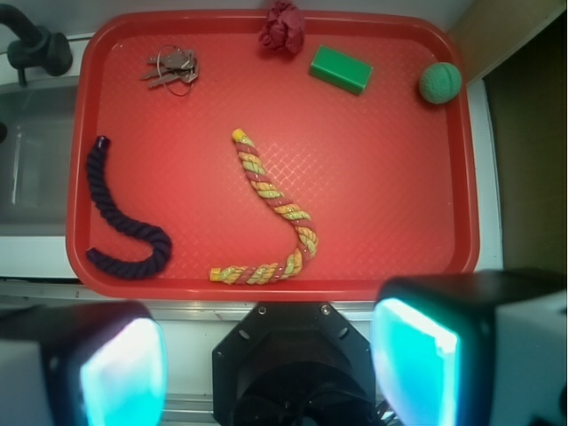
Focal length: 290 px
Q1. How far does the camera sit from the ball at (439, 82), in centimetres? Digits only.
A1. 29.0

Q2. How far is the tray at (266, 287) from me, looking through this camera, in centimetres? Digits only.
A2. 28.5

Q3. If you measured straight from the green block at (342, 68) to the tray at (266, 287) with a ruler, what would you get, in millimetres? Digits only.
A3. 239

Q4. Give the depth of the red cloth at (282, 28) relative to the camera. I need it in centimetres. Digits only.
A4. 27.9

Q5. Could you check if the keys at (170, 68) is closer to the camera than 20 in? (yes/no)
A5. Yes.

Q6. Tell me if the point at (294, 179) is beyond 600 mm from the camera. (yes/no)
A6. No.

